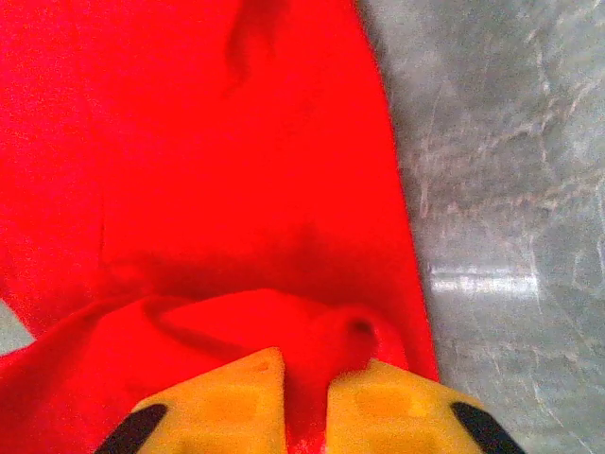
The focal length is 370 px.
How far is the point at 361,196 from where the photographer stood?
9.9 centimetres

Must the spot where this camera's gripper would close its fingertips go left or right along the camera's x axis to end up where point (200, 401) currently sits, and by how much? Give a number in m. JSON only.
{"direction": "left", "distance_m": 0.020}

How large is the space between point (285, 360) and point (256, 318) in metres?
0.03

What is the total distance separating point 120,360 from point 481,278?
12.5 centimetres

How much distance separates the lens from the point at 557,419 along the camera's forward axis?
0.396 ft

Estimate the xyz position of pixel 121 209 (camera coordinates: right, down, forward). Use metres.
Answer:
(-0.066, -0.005, 0.132)

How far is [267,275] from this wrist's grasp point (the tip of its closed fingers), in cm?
3.4

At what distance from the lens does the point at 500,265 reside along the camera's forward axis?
10.3 cm

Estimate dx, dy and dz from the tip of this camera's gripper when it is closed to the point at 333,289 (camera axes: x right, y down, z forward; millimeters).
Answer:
(8, -15, 19)

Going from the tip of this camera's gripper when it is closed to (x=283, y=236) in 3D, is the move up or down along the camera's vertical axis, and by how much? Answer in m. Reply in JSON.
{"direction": "up", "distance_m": 0.031}

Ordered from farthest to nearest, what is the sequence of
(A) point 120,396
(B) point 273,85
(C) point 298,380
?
(A) point 120,396 > (B) point 273,85 > (C) point 298,380

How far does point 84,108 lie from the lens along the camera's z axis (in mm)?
120

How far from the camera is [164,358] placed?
123mm

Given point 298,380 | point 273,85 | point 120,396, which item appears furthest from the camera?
point 120,396

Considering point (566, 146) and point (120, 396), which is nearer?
point (566, 146)

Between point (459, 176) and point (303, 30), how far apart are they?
0.05 metres

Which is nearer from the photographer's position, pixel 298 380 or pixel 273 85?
pixel 298 380

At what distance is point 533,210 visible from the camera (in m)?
0.09

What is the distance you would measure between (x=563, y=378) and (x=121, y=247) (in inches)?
6.19

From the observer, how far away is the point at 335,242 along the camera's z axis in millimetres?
107

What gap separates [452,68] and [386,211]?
38mm

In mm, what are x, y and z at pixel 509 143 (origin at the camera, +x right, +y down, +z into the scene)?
(49, -19, 88)

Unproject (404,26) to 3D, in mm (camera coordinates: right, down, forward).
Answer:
(22, -45, 84)

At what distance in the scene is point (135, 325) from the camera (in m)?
0.13

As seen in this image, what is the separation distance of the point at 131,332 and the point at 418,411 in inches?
4.03

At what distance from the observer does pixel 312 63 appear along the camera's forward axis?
8.9 cm

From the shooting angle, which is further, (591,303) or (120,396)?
(120,396)
